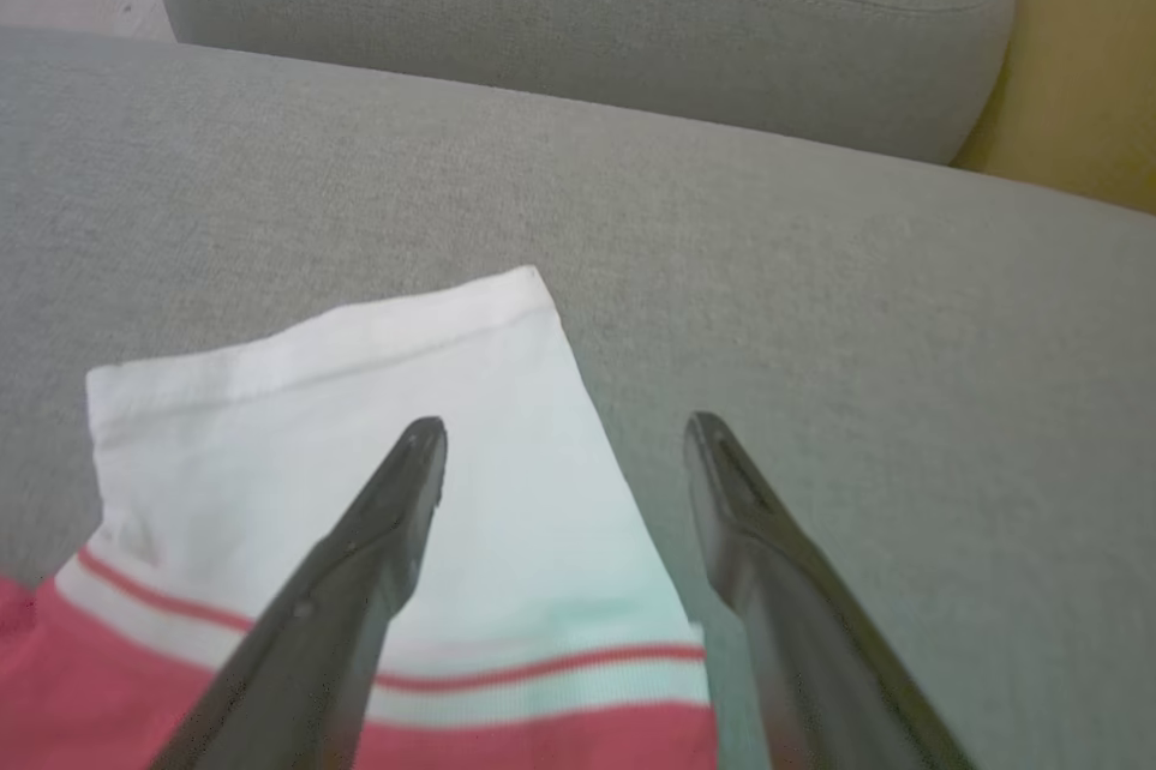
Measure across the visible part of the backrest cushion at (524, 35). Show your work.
Real span ≈ 54.1 cm
Opposite edges: (177, 35), (1010, 35)
Apparent span = 1010 - 177 = 833 px
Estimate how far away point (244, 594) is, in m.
0.146
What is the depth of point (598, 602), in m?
0.154
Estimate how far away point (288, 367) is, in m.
0.178
